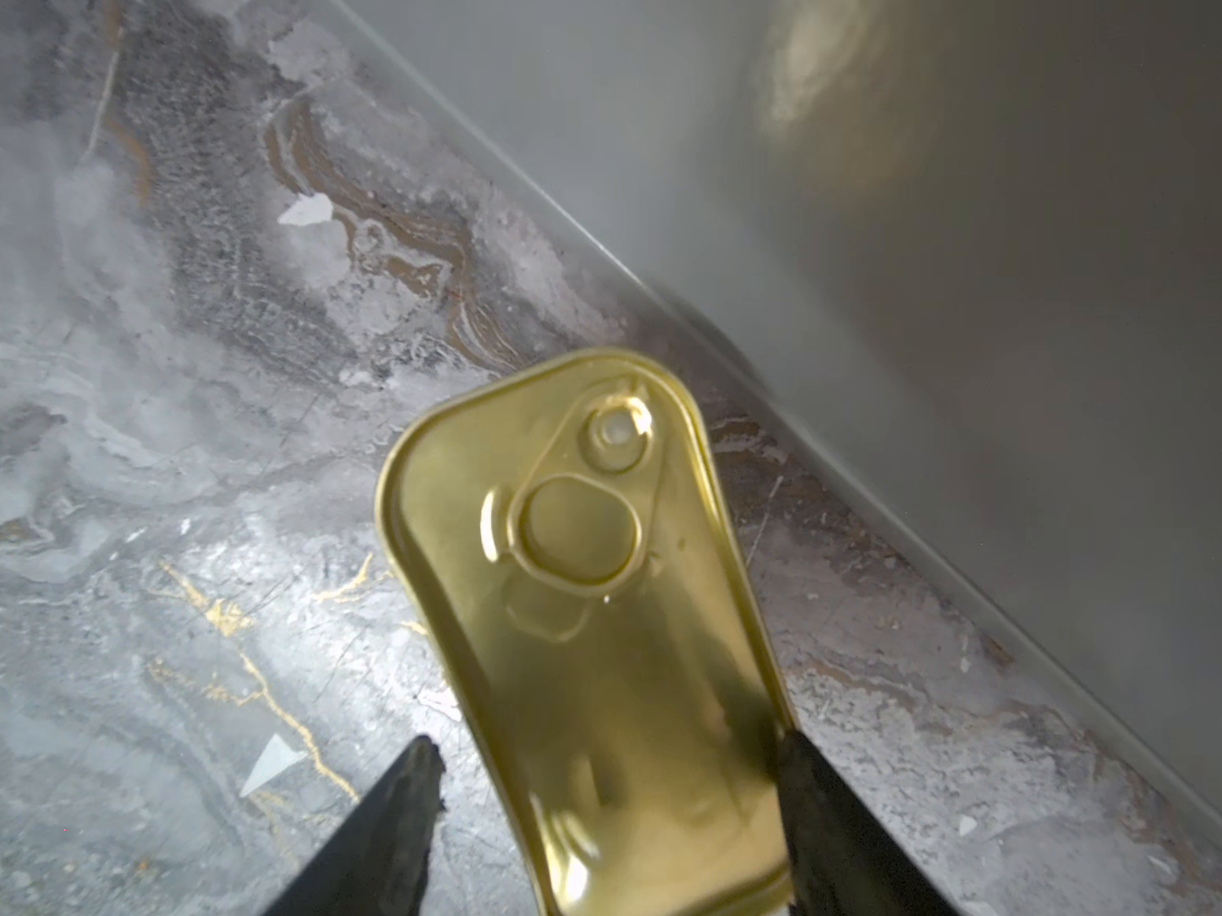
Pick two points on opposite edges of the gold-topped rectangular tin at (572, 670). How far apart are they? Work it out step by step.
True size: about 5.3 cm
Opposite edges: (464, 713), (754, 600)
Apparent size = sqrt((754 - 464)^2 + (713 - 600)^2) = 311 px
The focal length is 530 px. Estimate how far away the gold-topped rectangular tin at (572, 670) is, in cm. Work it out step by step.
Depth = focal length * true size / apparent size = 530 * 5.3 / 311 = 9.0 cm
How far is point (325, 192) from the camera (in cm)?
12.7
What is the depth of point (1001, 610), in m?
0.144
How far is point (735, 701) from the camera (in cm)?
9.3
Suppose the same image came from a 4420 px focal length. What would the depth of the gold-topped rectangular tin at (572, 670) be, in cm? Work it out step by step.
Depth = focal length * true size / apparent size = 4420 * 5.3 / 311 = 75.3 cm
